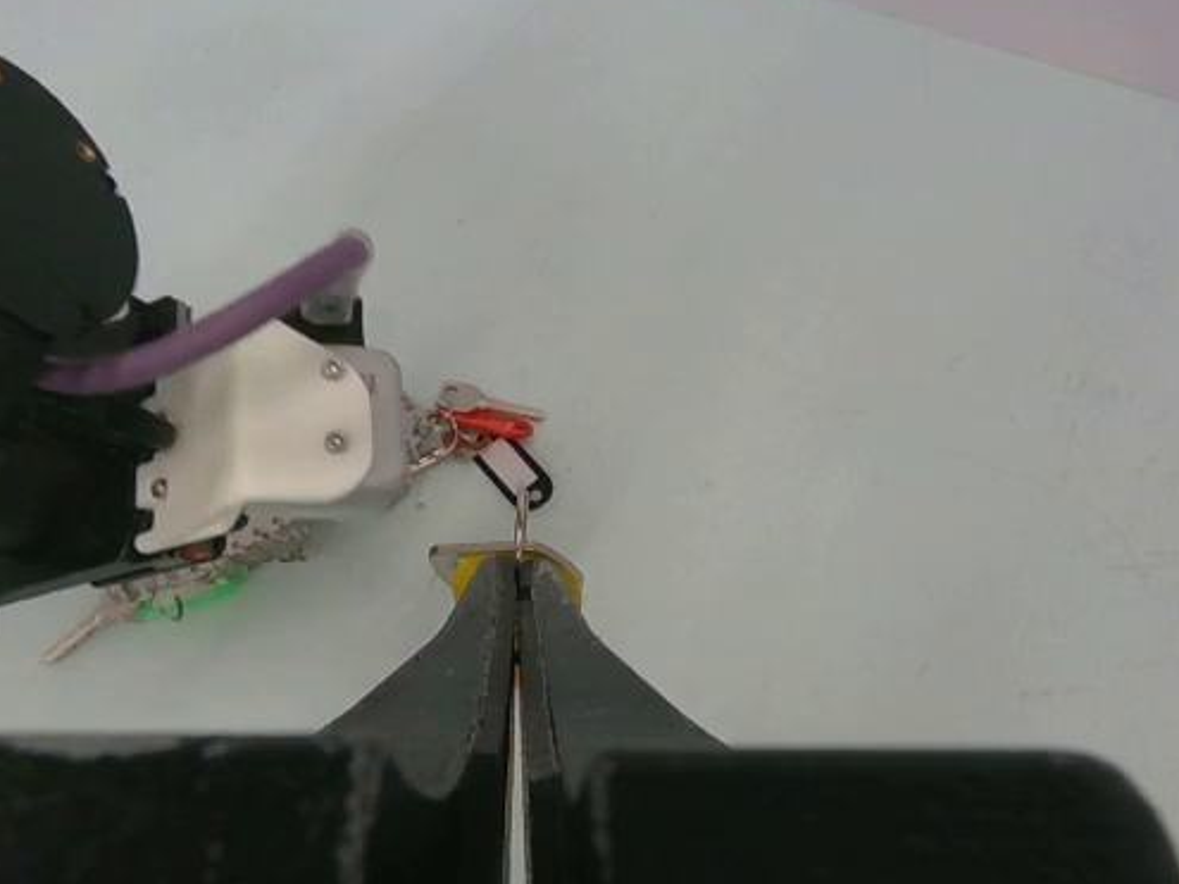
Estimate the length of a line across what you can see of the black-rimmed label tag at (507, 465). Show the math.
Physical size ≈ 3.8 cm
Opposite edges: (488, 445), (543, 501)
Size in the image = sqrt((543 - 488)^2 + (501 - 445)^2) = 78 px
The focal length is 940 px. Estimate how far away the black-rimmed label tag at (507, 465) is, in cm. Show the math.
Depth = focal length * physical size / size in the image = 940 * 3.8 / 78 = 45.8 cm
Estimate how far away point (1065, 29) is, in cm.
54.0
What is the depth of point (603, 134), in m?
0.55
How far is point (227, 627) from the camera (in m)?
0.41
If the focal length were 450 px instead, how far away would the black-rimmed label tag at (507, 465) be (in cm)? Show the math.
Depth = focal length * physical size / size in the image = 450 * 3.8 / 78 = 21.9 cm
